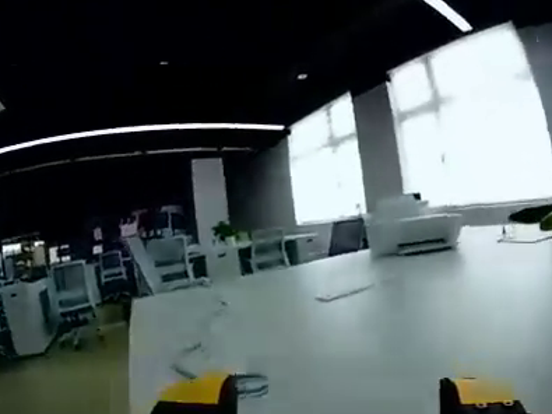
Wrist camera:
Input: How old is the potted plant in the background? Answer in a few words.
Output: Can't tell from the photo.
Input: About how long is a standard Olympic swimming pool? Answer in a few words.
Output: 50 metres
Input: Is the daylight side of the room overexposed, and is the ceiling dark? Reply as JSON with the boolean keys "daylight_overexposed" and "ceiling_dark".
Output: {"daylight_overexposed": true, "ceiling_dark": true}
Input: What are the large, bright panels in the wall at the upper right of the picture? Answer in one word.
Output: Windows
Input: Guess how far the white boxy printer at [414, 227] is from the lens.
Output: 1.20 m
